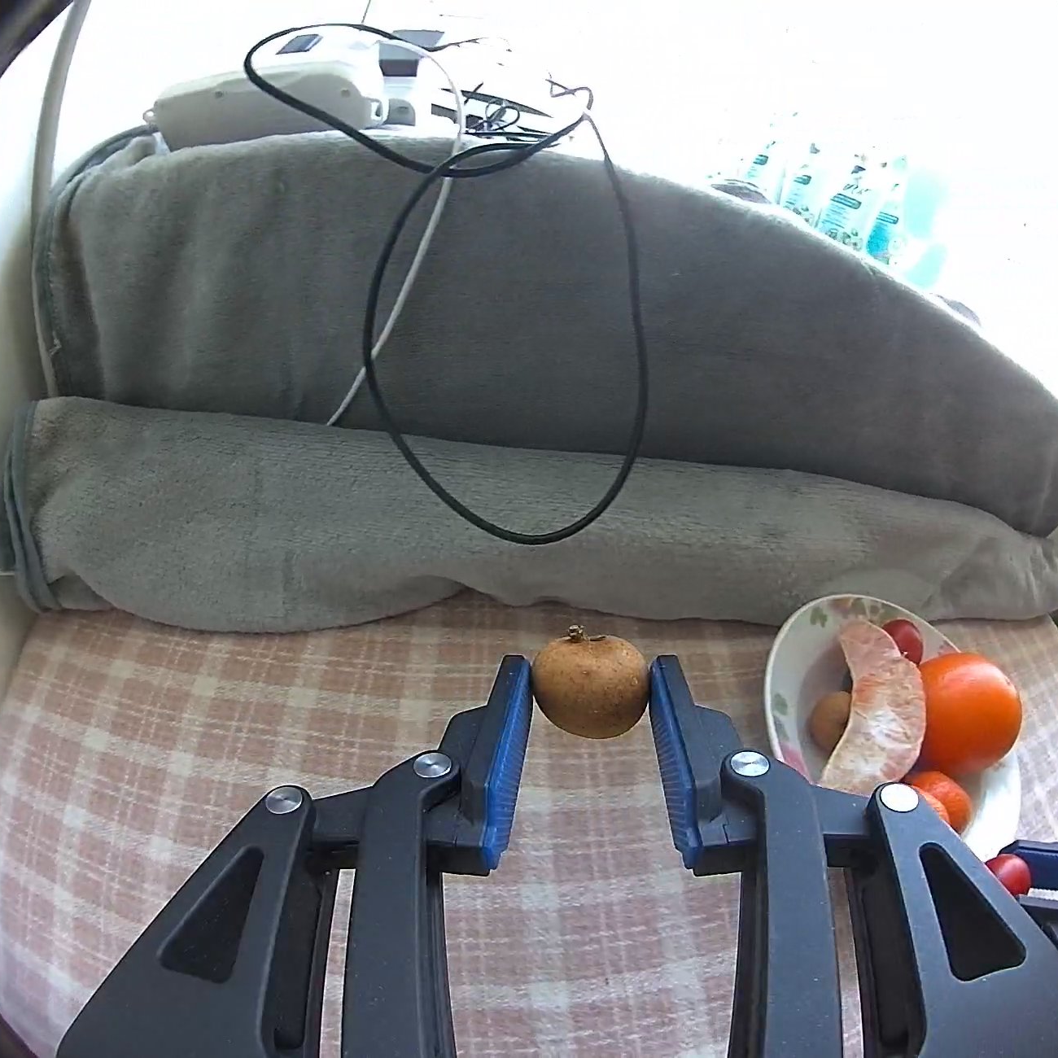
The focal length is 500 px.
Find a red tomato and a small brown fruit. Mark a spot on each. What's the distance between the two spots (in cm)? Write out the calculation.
Red tomato: at (901, 630), depth: about 23.0 cm
Small brown fruit: at (589, 681), depth: about 10.7 cm
Offset across the image: about 16.9 cm
Depth offset = 23.0 - 10.7 = 12.3 cm
Straight-line distance = sqrt(offset across the image^2 + depth offset^2) = sqrt(16.9^2 + 12.3^2) = 20.9 cm
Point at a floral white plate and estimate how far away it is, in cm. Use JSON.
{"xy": [806, 662], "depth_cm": 22.7}
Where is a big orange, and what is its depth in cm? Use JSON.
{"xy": [973, 703], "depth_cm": 17.7}
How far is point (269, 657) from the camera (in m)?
0.181
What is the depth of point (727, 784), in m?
0.075
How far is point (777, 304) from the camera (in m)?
0.198
